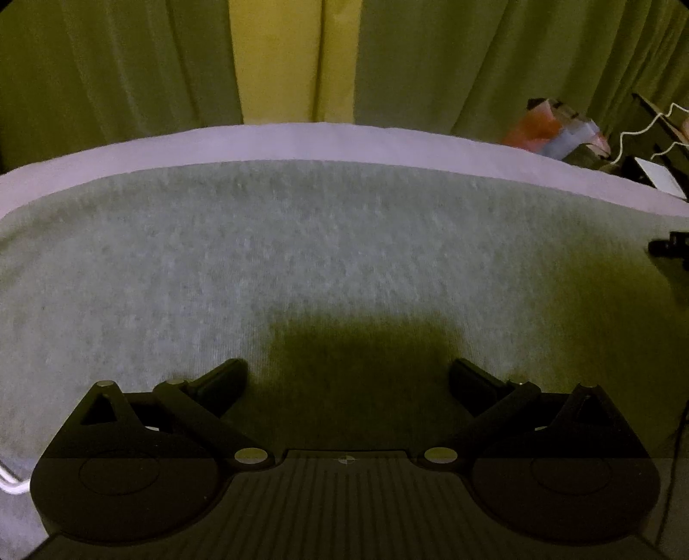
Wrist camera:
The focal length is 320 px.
From the lens, point (138,477) is about 0.047 m away.
From where the picture was taken, point (233,534) is about 0.039 m away.
The distance from the camera to point (251,466) is 0.060 m.
The distance from the camera to point (557,489) is 0.044 m.
Point (184,520) appears at a camera distance of 0.040 m.
